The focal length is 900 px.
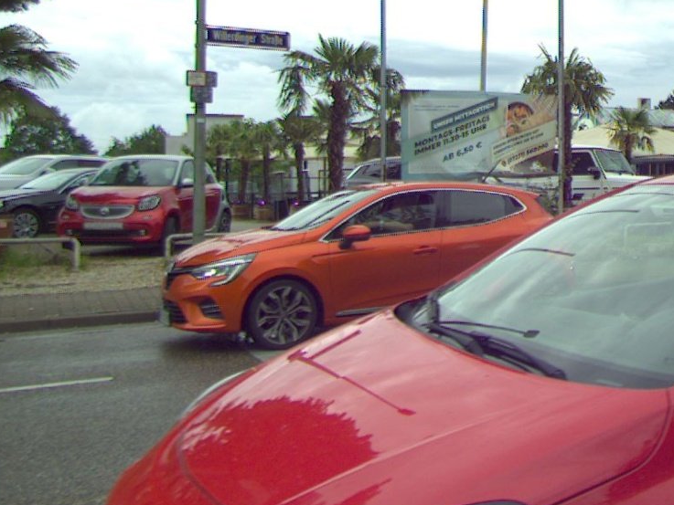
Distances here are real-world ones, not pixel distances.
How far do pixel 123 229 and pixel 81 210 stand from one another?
67 cm

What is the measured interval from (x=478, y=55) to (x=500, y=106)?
917 mm

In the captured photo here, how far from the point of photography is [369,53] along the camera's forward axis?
14723 mm

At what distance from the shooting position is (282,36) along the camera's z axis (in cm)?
1282

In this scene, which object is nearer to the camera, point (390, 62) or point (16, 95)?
point (16, 95)

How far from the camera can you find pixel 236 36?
12598 millimetres

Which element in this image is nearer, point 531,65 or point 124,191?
point 124,191

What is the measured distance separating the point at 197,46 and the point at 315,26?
9.50ft

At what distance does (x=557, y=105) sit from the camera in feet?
50.5

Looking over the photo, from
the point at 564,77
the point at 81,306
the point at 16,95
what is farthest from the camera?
the point at 564,77

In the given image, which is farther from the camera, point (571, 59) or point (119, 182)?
point (571, 59)

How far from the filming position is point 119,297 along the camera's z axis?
432 inches

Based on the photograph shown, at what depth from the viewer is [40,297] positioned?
1104cm

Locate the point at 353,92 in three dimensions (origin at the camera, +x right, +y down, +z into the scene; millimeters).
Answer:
(277, -2333, 13844)

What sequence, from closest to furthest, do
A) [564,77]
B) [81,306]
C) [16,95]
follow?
[81,306] → [16,95] → [564,77]

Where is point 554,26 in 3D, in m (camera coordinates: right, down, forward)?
(3.75, -3.78, 15.10)

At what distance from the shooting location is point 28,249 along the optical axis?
1391 centimetres

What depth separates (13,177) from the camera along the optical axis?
21185 millimetres

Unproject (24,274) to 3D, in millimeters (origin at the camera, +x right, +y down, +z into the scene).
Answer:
(-3712, 202, 12318)

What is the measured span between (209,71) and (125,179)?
2924 millimetres

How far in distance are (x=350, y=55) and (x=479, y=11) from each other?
88.8 inches

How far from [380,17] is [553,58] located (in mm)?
3367

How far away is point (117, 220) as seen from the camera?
1454cm
